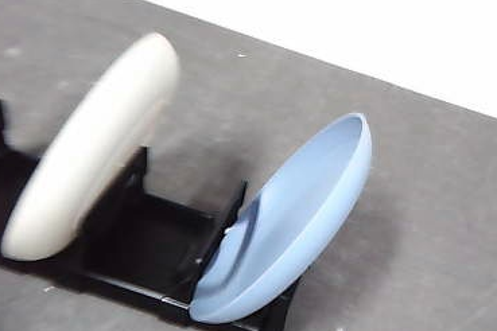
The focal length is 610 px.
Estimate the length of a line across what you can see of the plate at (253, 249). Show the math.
Actual span ≈ 17.8 cm
Edges: (206, 322), (368, 128)
Span in pixels = √((368 − 206)² + (322 − 128)²) = 253 px
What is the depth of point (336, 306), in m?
0.54
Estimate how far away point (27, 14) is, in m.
0.73
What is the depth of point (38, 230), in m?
0.39
